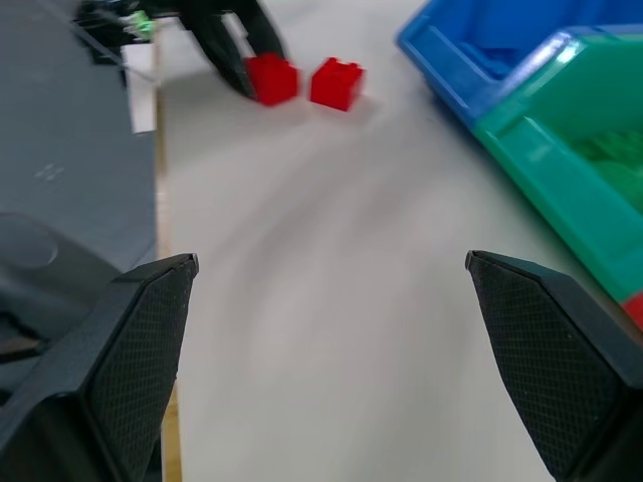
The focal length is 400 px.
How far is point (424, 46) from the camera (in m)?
0.278
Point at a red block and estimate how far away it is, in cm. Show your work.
Location: (336, 84)
Opposite edges: (313, 77), (360, 90)
Size in the image = √((360 − 313)² + (90 − 77)²) = 49 px
Physical size ≈ 3.6 cm
Distance from the camera = focal length × physical size ÷ size in the image = 400 × 3.6 ÷ 49 = 29.4 cm
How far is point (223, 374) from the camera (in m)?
0.164
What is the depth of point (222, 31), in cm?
26.2
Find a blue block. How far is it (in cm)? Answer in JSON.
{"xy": [483, 69], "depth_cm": 24.5}
